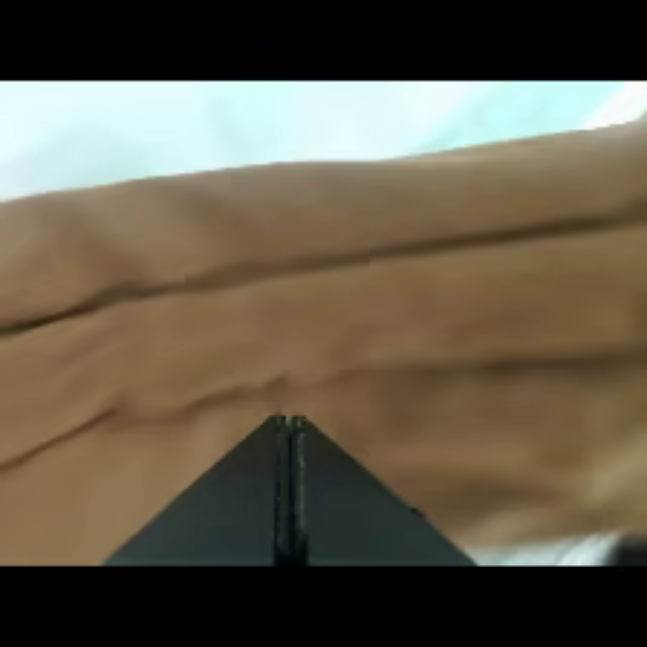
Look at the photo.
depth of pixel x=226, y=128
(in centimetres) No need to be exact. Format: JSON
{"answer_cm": 30}
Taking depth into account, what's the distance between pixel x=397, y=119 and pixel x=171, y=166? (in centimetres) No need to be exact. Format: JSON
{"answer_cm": 14}
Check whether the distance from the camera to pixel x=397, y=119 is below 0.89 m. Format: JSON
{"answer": true}
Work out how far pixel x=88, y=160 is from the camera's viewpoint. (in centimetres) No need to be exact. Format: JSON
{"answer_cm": 26}
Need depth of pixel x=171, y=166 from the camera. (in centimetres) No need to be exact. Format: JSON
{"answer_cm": 28}
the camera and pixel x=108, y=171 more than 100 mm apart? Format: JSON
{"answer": true}
